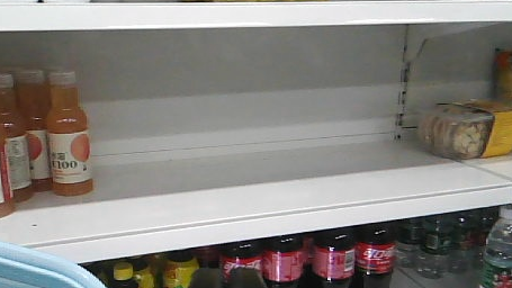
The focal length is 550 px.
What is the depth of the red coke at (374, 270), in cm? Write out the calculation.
Real span ≈ 6.9 cm
Edges: (356, 268), (392, 272)
Span in pixels = √((392 - 356)² + (272 - 268)²) = 36 px
Distance = focal length · real span / span in pixels = 550 · 6.9 / 36 = 105.4 cm
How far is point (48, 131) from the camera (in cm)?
86.8
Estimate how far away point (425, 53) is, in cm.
122.4
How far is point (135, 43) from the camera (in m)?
1.017
